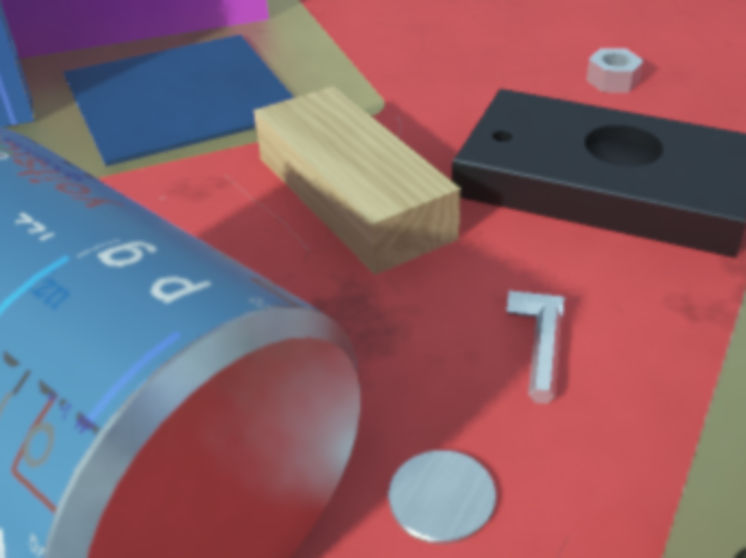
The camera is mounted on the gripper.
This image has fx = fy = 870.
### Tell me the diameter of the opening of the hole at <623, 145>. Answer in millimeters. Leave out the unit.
27

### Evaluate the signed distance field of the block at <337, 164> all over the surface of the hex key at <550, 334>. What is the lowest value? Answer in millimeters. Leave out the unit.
33

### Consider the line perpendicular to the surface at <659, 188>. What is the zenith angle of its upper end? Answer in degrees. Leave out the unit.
0

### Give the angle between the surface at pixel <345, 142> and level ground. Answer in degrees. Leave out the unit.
0

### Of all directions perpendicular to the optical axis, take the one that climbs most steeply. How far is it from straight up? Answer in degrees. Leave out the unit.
41

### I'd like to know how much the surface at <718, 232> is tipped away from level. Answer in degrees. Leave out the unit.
90

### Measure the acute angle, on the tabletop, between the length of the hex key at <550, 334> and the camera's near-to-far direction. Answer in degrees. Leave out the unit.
14

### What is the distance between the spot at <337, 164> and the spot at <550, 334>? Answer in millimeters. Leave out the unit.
91

